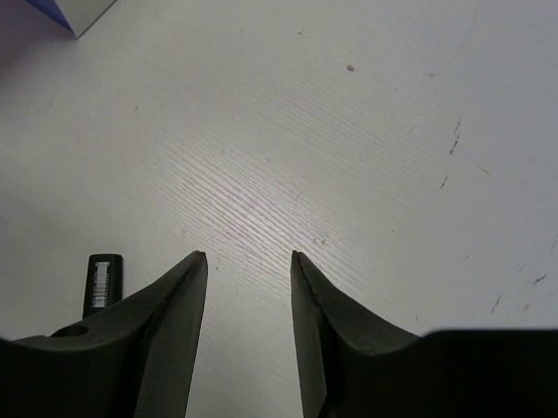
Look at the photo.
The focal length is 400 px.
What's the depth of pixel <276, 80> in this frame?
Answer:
13.5 in
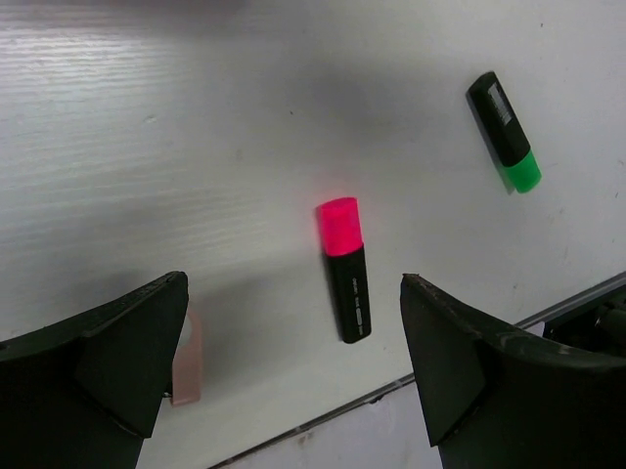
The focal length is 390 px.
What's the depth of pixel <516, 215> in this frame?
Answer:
13.6 in
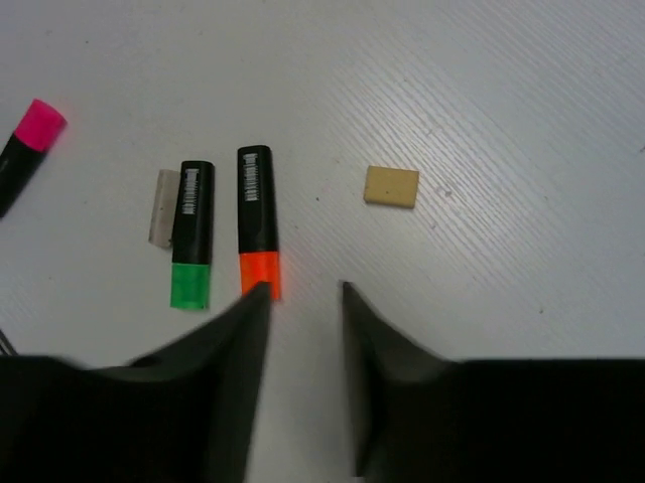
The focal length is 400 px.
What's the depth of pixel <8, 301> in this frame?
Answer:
12.9 in
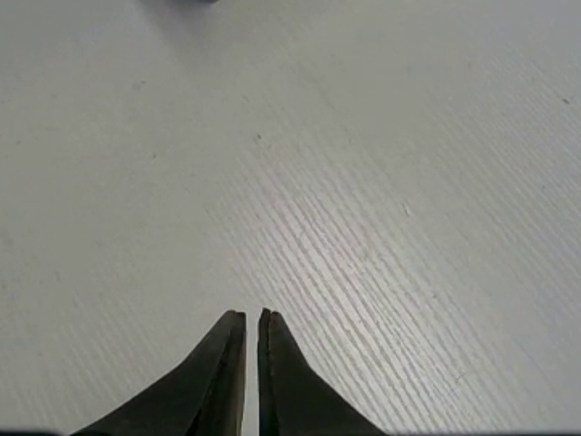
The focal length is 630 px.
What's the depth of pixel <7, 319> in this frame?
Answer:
11.6 in
